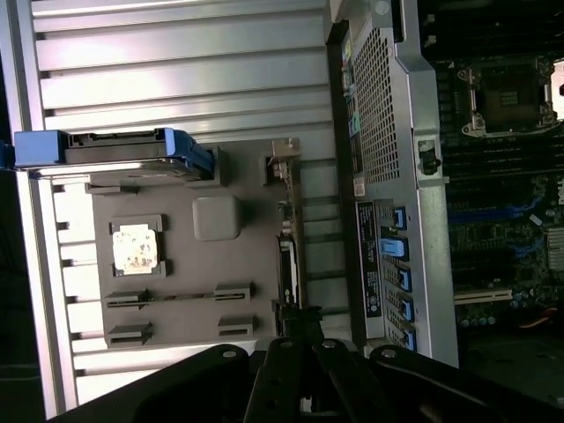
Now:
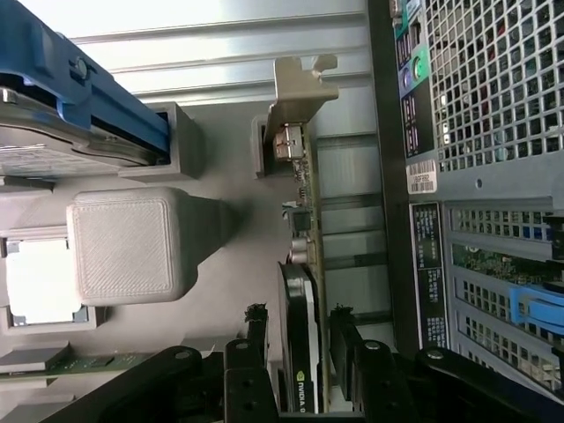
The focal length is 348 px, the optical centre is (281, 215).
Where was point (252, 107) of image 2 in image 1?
[260, 142]
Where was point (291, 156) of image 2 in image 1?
[282, 177]
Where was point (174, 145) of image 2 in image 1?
[216, 169]
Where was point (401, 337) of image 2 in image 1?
[351, 285]
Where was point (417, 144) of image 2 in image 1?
[357, 167]
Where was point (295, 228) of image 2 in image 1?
[285, 215]
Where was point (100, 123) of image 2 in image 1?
[193, 164]
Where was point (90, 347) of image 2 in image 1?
[160, 291]
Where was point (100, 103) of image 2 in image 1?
[194, 156]
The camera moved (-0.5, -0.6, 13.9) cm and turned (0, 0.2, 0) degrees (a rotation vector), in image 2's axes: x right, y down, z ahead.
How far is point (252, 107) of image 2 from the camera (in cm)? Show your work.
Same point in image 1: (260, 142)
Lens distortion: small
With the camera's turn undone = (260, 142) rotated by (0, -0.2, 0) degrees = (259, 142)
Parallax in y = 142 − 107 = 35 px
Pixels from centre = 142 − 215 = -73 px
Depth = (focal length × move down − pixels from centre × move ahead) ÷ parallax = (348 × (-0.6) − (-73) × 13.9) ÷ 35 = (-208.8 − (-1014.7)) ÷ 35 = 805.9 ÷ 35 = 23.0 cm
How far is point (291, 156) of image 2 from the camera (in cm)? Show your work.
Same point in image 1: (282, 177)
Lens distortion: small
With the camera's turn undone = (282, 177) rotated by (0, -0.2, 0) degrees = (281, 177)
Parallax in y = 177 − 156 = 21 px
Pixels from centre = 177 − 215 = -38 px
Depth = (focal length × move down − pixels from centre × move ahead) ÷ parallax = (348 × (-0.6) − (-38) × 13.9) ÷ 21 = (-208.8 − (-528.2)) ÷ 21 = 319.4 ÷ 21 = 15.2 cm
